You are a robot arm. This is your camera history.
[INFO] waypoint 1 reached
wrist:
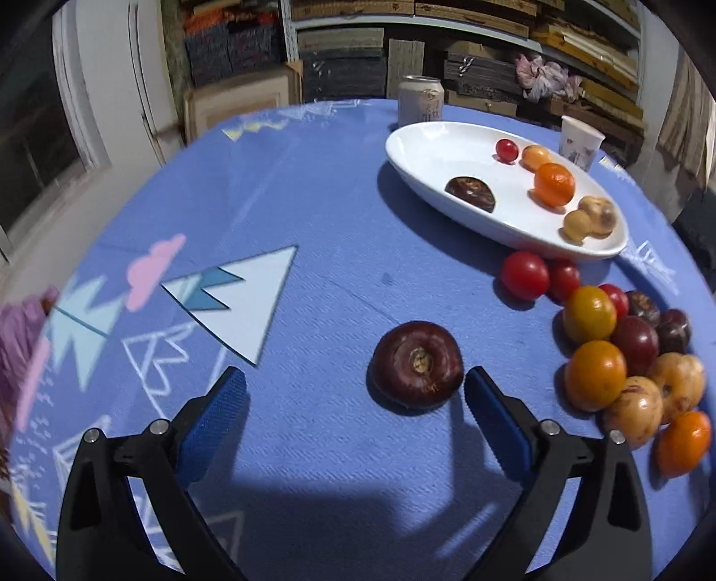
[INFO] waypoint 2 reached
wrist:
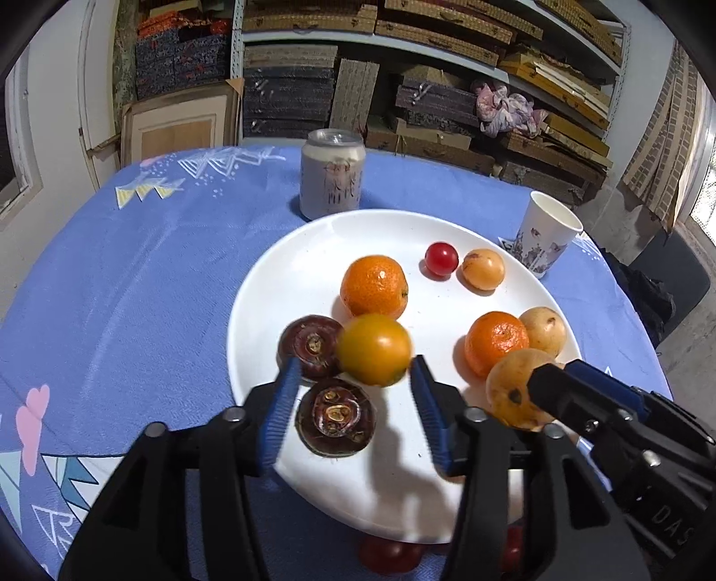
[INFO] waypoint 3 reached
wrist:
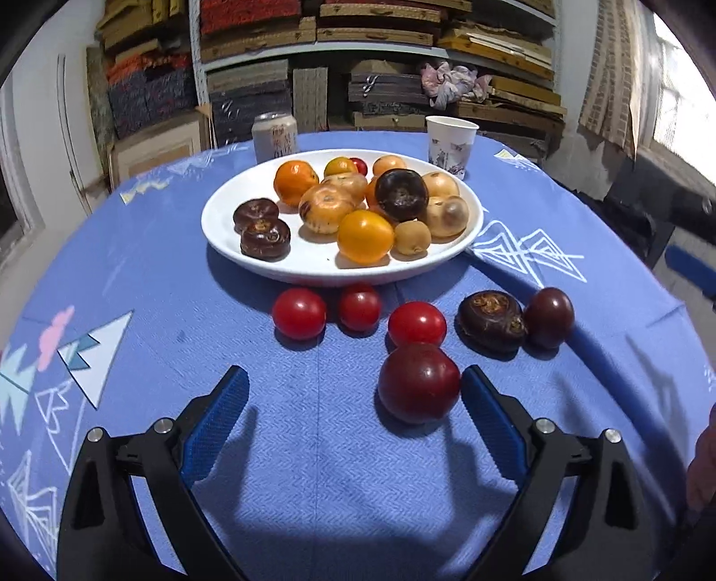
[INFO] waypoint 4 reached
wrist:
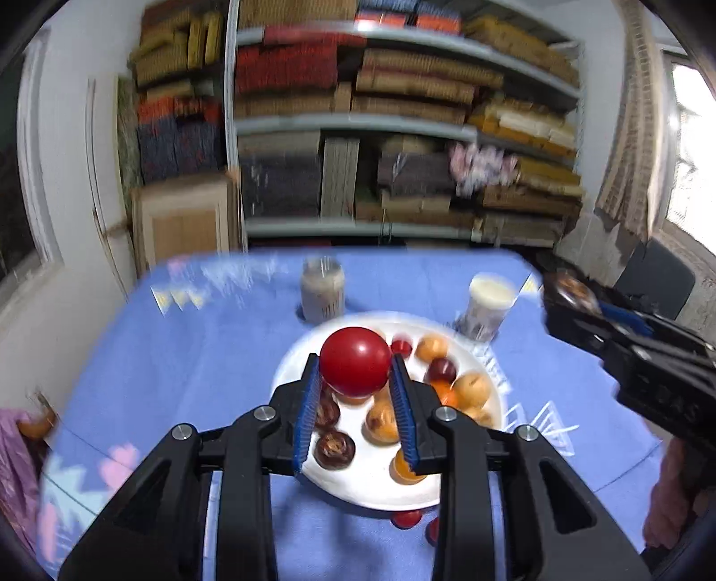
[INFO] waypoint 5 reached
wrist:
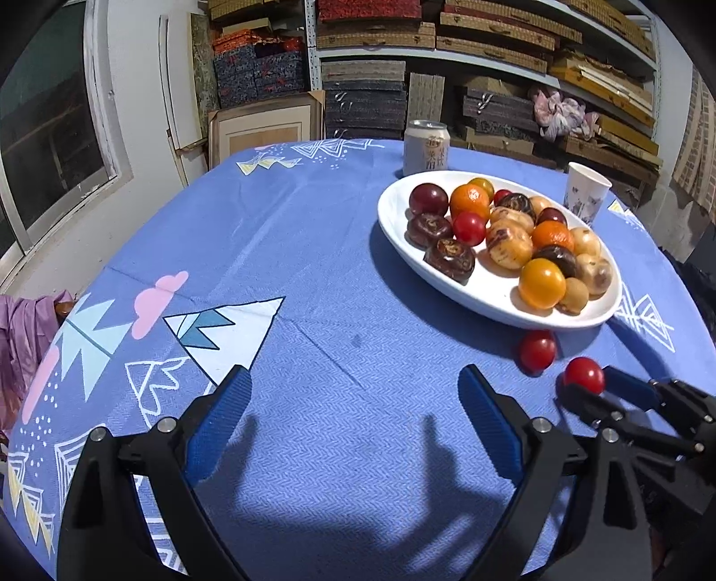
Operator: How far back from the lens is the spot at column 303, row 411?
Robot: Approximately 0.146 m.
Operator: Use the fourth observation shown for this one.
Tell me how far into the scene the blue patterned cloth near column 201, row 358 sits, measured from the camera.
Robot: Approximately 0.337 m.
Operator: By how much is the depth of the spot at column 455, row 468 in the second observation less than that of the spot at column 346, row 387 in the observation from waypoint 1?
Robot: 0.066 m.
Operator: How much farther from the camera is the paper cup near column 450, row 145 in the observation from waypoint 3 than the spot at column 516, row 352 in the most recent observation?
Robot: 0.140 m.
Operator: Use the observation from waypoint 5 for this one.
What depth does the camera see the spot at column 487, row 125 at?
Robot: Approximately 0.990 m.
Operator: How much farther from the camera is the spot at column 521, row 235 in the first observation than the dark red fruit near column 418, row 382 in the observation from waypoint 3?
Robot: 0.026 m.
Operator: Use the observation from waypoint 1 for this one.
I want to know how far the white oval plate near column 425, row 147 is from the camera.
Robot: Approximately 0.263 m.
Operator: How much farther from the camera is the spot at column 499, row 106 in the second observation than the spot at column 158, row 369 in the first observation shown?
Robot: 0.716 m.
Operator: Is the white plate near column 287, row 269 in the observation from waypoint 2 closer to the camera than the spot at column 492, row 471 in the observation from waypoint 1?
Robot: No.
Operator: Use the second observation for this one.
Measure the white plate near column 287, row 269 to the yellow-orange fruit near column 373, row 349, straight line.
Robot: Approximately 0.100 m.
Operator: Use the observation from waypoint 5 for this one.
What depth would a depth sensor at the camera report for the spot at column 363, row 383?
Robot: Approximately 0.158 m.
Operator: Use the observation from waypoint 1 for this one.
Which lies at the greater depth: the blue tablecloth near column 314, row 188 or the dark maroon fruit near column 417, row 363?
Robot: The blue tablecloth.
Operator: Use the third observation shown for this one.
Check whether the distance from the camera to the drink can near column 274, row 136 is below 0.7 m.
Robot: Yes.
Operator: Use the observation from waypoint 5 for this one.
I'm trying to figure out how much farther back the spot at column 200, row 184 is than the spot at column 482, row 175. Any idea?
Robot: Approximately 0.097 m.
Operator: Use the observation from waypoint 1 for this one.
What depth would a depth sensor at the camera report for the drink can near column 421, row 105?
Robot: Approximately 0.293 m.
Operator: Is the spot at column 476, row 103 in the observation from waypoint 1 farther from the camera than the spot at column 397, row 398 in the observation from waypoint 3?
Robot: Yes.
